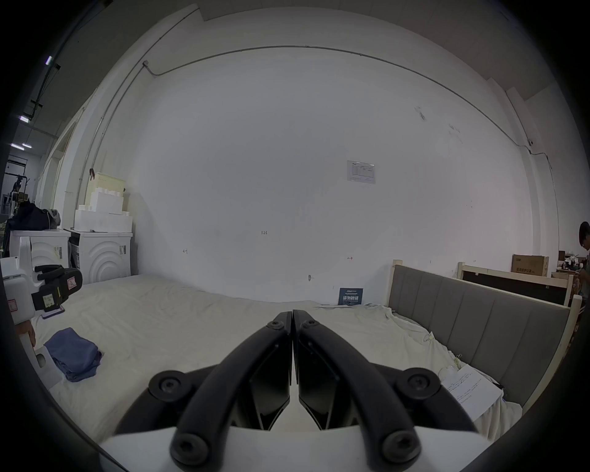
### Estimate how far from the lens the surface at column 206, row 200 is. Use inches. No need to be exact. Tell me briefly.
The surface at column 206, row 200 has a depth from the camera of 48 inches.

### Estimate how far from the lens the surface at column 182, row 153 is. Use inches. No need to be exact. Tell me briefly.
The surface at column 182, row 153 has a depth from the camera of 48 inches.

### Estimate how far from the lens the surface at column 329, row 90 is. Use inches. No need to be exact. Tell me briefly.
The surface at column 329, row 90 has a depth from the camera of 48 inches.

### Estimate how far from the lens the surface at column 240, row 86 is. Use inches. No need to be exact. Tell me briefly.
The surface at column 240, row 86 has a depth from the camera of 48 inches.

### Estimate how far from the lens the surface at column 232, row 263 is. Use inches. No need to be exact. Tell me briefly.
The surface at column 232, row 263 has a depth from the camera of 48 inches.

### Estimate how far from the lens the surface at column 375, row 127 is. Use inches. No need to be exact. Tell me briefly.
The surface at column 375, row 127 has a depth from the camera of 47 inches.

